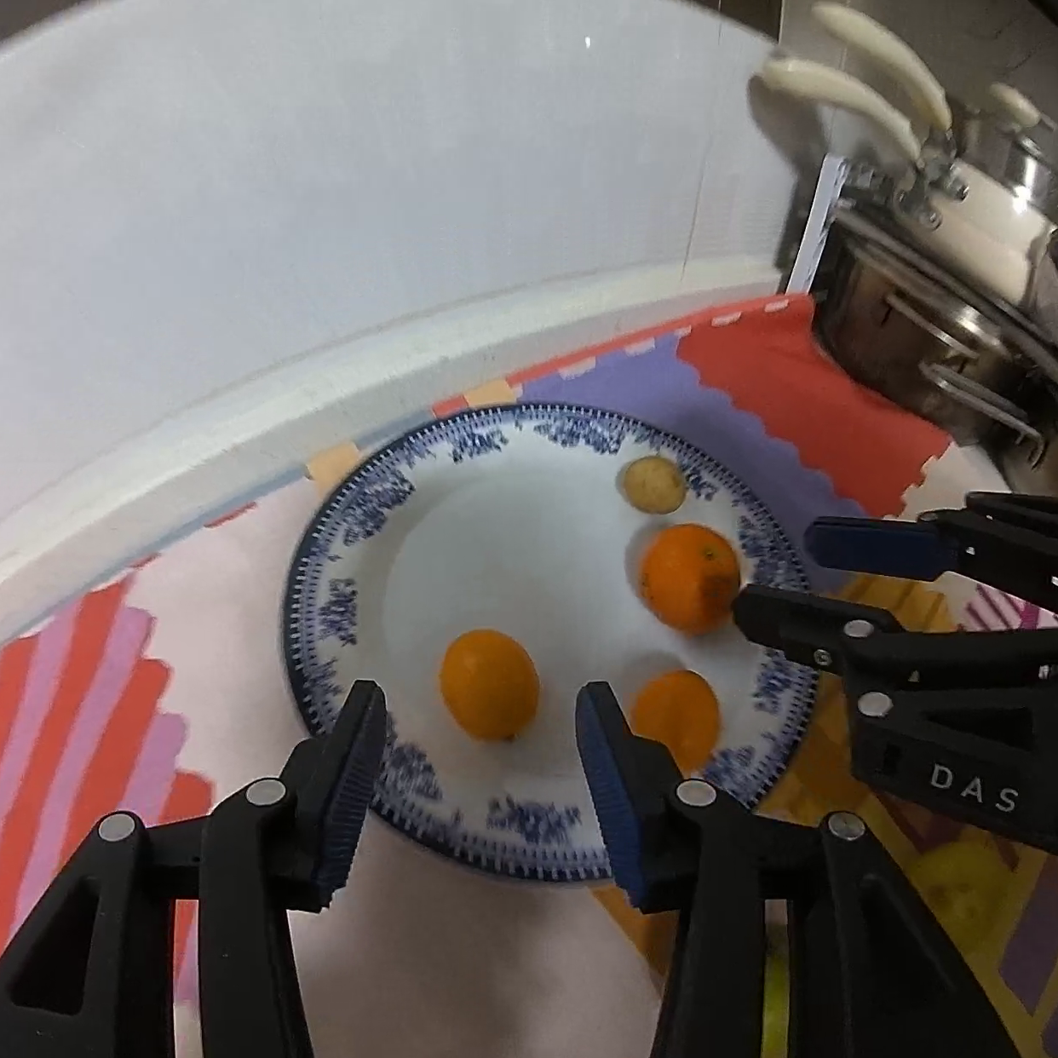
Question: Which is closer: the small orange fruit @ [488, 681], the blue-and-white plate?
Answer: small orange fruit

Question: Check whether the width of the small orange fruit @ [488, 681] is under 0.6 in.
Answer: No

